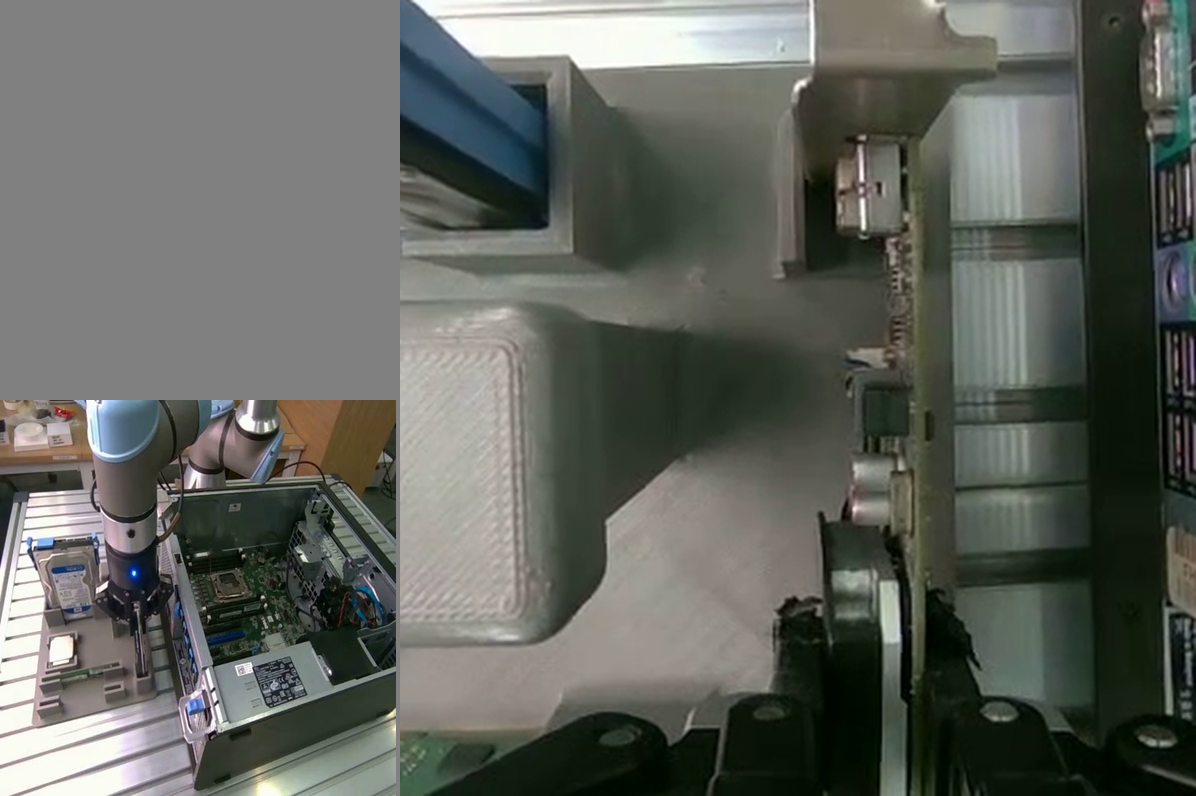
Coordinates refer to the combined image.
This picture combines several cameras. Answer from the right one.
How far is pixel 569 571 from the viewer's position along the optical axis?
0.260ft

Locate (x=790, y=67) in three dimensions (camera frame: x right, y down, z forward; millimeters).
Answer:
(-2, -79, 212)

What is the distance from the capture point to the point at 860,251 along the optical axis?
0.207 m

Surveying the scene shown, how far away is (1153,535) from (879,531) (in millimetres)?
87

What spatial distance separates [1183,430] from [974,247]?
0.214 ft

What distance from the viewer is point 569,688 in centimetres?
21.7

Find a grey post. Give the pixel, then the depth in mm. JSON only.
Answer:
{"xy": [419, 476], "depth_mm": 74}

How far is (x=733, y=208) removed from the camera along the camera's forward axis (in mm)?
212

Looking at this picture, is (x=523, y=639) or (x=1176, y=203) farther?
(x=1176, y=203)

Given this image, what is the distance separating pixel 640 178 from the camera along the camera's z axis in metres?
0.212

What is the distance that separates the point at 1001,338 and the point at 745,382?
0.064 meters

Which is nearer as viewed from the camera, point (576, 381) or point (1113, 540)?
point (576, 381)

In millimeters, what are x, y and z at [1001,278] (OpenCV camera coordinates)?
(50, -29, 217)

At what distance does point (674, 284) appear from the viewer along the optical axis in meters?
0.213

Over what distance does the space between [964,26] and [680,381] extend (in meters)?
0.110

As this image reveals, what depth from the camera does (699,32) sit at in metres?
0.214

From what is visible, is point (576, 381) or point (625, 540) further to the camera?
point (625, 540)

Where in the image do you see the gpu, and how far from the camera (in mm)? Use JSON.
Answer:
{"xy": [901, 382], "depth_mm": 147}

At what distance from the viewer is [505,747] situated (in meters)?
0.208
